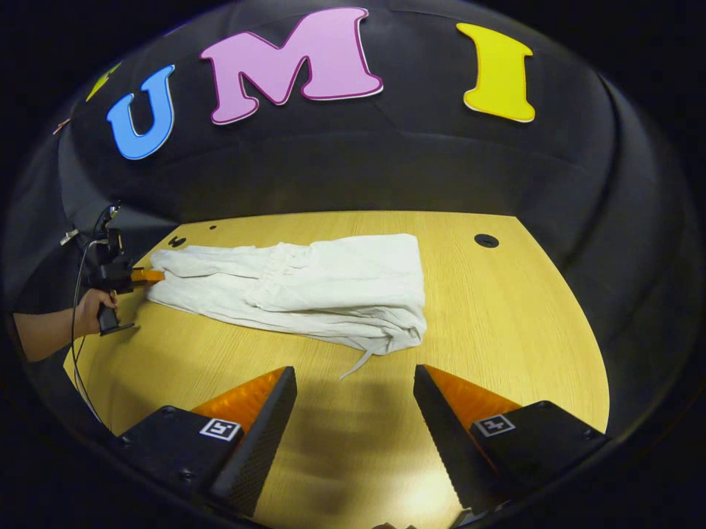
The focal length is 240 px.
range pixel (x=536, y=303) to the wooden table at (x=521, y=330) ... 80 millimeters.
deeper of pixel (x=349, y=144) and the wooden table at (x=521, y=330) ... Pixel (x=349, y=144).
distance from camera to the thin drawstring at (x=364, y=358) ... 279 millimeters.
which farther pixel (x=536, y=303) vs pixel (x=274, y=245) ... Pixel (x=274, y=245).
